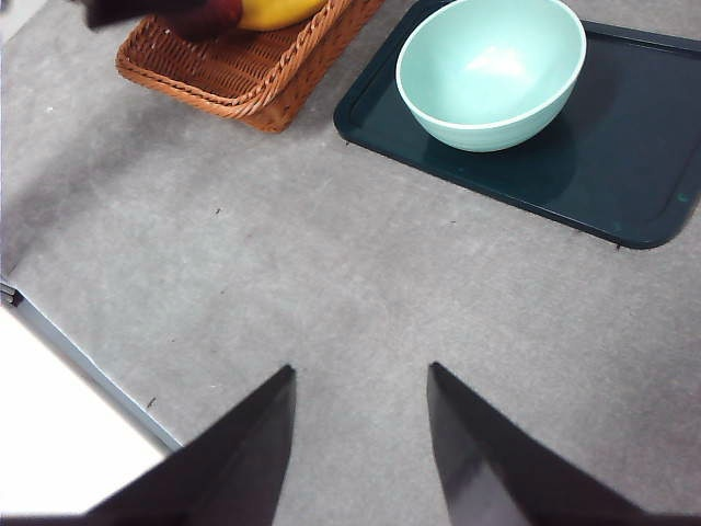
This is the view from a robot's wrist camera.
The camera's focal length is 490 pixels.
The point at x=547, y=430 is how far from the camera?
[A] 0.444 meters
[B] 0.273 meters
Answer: B
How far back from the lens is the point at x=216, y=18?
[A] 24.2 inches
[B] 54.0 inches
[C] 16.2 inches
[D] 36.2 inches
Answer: C
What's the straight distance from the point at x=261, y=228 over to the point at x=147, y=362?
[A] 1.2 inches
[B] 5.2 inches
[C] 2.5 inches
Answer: B
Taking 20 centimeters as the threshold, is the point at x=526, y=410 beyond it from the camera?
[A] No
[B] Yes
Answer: B
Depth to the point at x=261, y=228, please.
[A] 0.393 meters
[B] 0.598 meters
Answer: A
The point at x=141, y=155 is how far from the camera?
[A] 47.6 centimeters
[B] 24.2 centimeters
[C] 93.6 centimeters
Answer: A
